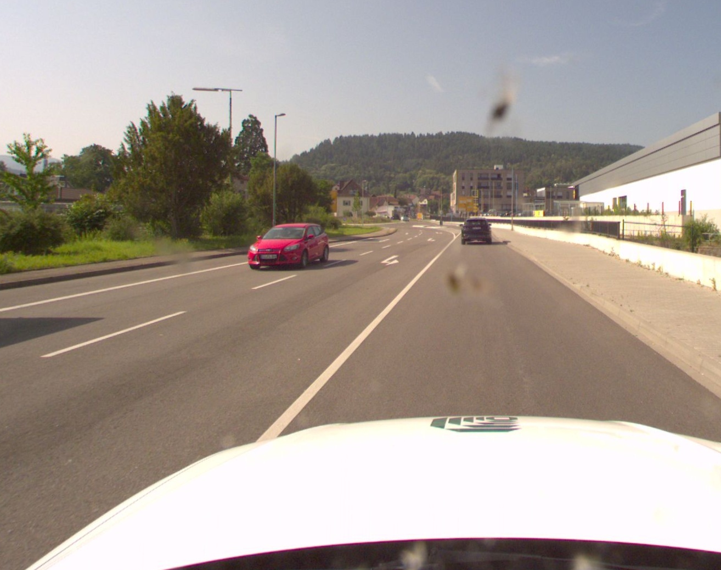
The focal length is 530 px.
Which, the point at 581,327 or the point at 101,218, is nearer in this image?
the point at 581,327

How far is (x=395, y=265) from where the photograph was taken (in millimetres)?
18921

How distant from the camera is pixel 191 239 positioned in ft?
105

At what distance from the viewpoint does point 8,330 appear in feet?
30.6

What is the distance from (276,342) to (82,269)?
46.4 ft

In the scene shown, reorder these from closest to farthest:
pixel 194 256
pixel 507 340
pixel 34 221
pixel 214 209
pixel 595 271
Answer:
pixel 507 340, pixel 595 271, pixel 34 221, pixel 194 256, pixel 214 209

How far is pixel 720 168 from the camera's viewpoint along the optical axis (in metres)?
31.5

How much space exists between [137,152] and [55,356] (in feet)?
83.3

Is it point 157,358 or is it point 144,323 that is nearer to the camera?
point 157,358

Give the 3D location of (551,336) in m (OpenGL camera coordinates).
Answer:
(2.52, -0.69, -6.74)

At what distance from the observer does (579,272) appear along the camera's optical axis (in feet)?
46.2

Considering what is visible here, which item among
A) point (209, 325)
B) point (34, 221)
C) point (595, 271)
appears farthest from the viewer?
point (34, 221)

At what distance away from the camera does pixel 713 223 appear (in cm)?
3310

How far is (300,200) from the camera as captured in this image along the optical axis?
46545 millimetres

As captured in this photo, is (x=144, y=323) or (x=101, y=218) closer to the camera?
(x=144, y=323)

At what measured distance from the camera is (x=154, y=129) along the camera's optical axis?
28.0 metres

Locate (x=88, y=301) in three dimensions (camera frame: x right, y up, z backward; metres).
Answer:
(-5.33, -0.25, -12.29)

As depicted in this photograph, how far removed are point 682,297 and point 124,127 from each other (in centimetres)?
2989

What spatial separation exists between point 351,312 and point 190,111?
23128mm

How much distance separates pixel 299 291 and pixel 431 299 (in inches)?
128

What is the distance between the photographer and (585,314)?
319 inches

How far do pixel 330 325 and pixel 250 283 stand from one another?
6821mm

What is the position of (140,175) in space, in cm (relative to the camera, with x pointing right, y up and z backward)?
(-1045, 541, -2837)
